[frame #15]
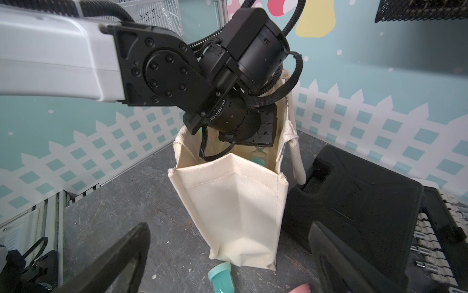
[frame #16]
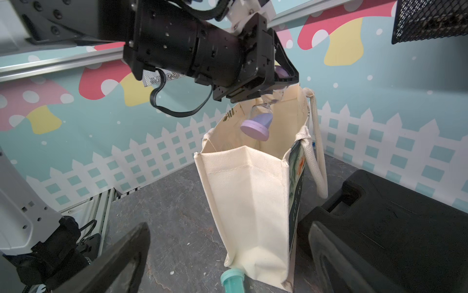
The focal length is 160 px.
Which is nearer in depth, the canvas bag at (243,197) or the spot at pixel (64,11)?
the spot at pixel (64,11)

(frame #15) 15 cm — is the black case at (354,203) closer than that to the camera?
nope

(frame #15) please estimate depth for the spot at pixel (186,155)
19.7 cm

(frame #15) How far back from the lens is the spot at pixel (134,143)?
62.4 cm

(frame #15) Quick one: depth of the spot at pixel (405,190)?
31.5 cm

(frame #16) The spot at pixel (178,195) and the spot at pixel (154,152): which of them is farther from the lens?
the spot at pixel (154,152)

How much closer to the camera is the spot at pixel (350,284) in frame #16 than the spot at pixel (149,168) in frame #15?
48.5 cm

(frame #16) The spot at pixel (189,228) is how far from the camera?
42.7 cm

